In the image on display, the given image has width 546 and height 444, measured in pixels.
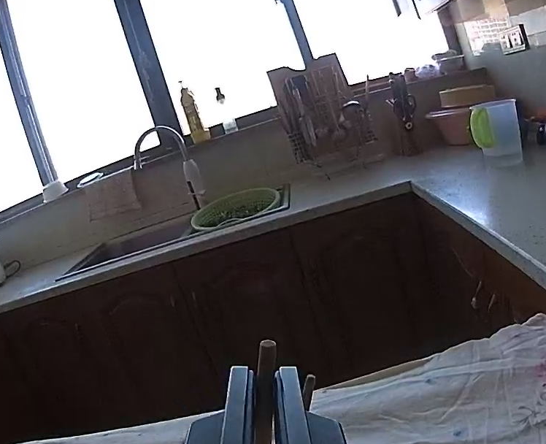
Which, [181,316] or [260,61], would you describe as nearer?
[181,316]

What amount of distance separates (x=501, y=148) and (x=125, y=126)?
1.56 m

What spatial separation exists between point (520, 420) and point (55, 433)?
163.5 centimetres

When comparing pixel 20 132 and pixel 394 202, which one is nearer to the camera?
pixel 394 202

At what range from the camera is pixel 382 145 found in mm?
1572

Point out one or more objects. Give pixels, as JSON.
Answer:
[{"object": "brown wooden stick", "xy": [265, 420]}, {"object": "green colander", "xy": [234, 208]}]

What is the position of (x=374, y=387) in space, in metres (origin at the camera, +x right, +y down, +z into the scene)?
(0.115, 0.182, 0.470)

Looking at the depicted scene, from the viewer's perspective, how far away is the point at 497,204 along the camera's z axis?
2.567 ft

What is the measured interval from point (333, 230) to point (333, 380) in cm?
48.7

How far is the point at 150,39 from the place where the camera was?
6.018 feet

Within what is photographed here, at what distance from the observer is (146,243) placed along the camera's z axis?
1626 mm

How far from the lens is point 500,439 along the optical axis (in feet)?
1.09

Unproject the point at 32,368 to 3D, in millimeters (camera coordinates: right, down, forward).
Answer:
(-862, 510, 1384)

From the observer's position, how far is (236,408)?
9.7 cm

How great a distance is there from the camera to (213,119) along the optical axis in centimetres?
180.0

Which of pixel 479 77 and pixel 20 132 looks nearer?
pixel 479 77

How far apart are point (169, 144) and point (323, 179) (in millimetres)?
656

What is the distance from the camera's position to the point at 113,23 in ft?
6.01
